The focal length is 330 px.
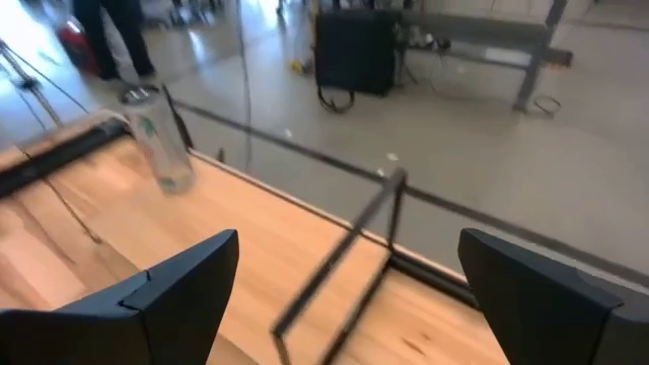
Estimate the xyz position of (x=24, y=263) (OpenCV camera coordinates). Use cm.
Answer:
(-44.1, 11.7, 48.4)

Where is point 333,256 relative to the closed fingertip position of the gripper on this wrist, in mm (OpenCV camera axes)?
(-2, 38, 149)

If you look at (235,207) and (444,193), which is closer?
(235,207)

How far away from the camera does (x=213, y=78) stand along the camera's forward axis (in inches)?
115.14

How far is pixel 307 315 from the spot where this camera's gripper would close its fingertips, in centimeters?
28.3

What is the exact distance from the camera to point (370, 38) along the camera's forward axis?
2.310 meters

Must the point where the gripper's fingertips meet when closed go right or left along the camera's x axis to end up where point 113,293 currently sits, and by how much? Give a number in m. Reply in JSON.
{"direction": "left", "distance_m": 0.051}

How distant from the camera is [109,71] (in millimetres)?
2952

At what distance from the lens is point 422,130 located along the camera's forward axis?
2.193m

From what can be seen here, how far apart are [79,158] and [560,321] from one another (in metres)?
0.823

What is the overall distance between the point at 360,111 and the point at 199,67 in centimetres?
172.5

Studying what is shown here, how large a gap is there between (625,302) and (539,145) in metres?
2.375

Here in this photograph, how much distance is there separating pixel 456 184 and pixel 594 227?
0.647 m

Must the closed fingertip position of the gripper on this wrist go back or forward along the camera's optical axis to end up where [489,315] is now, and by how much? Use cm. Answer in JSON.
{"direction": "back", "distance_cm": 1.7}

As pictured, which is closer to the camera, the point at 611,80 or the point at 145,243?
the point at 145,243

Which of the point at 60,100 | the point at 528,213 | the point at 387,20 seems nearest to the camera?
the point at 528,213

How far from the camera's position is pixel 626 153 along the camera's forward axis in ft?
6.372

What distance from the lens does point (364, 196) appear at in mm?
1753

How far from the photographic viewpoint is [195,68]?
3110 mm

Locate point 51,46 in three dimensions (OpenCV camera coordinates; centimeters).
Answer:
(-298.6, -153.0, 360.1)

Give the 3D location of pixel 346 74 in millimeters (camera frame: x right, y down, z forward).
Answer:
(186, -827, 2471)

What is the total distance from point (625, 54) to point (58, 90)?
513.5cm

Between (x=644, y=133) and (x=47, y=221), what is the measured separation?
298.2cm

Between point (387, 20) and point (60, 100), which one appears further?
point (60, 100)

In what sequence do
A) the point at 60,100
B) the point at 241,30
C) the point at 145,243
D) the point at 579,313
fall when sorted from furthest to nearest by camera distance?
the point at 241,30, the point at 60,100, the point at 145,243, the point at 579,313

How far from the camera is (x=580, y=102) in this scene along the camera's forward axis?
2386mm

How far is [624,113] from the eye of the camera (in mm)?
2264
